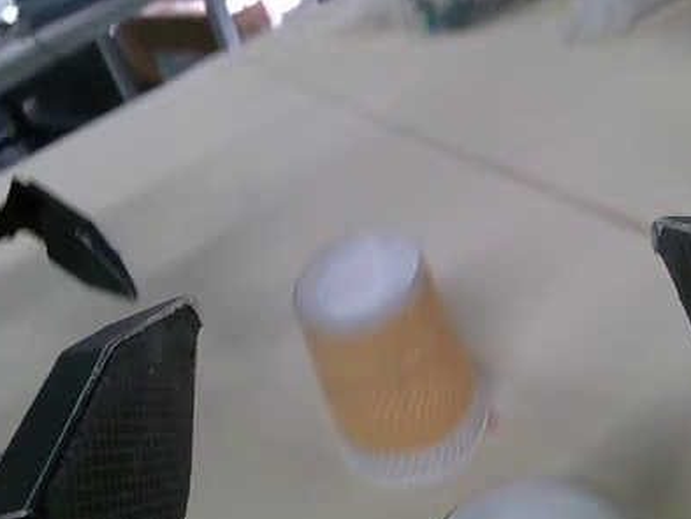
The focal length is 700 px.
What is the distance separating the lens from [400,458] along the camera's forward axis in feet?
0.868

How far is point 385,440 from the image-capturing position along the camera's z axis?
0.261 m

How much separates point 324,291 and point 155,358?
6.47 inches

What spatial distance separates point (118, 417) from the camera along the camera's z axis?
7.5 centimetres

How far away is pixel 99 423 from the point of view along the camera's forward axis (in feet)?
0.234

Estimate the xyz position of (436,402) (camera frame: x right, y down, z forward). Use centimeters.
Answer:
(3.4, 5.3, 25.8)

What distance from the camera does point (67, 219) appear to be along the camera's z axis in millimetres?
269

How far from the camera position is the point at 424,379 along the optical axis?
9.92 inches

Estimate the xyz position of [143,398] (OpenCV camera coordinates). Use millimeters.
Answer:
(-23, 16, 80)

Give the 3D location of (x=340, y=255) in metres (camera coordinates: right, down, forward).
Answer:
(-0.002, -0.001, 0.257)

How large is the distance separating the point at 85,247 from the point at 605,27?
44.5cm

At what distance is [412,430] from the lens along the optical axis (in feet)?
0.849

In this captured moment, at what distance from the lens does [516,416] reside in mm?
285

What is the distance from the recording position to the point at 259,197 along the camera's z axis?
50.1 cm
